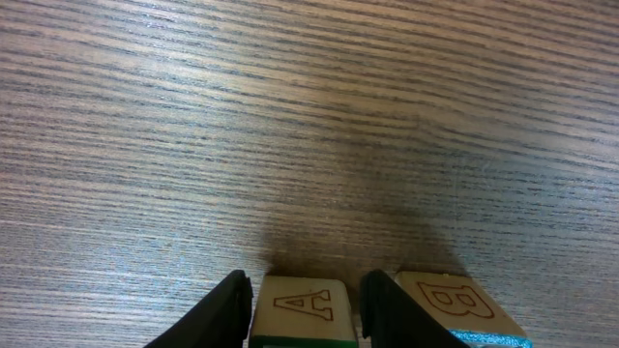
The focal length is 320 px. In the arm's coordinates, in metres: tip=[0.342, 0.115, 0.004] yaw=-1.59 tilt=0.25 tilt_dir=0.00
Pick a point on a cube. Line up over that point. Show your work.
Cube: pixel (302, 315)
Where the gripper would land: (306, 286)
Offset right in the image ≈ -0.001 m
Offset up in the image ≈ -0.004 m
Image right, in the arm's axes = (cos(yaw), sin(yaw)) = (cos(-1.59), sin(-1.59)) = (-0.019, -1.000)
Image up, in the arm's axes = (-sin(yaw), cos(yaw)) = (1.000, -0.019)
Move = offset right × image right + offset up × image up = -0.001 × (-0.019, -1.000) + (-0.004) × (1.000, -0.019) = (-0.004, 0.001) m
Goal = tip + move = (0.342, 0.115) + (-0.004, 0.001) = (0.338, 0.116) m
Distance to move = √((-0.004)² + 0.001²) = 0.004 m
Lined up before moving (within 0.02 m)? 0.004 < 0.02, so yes
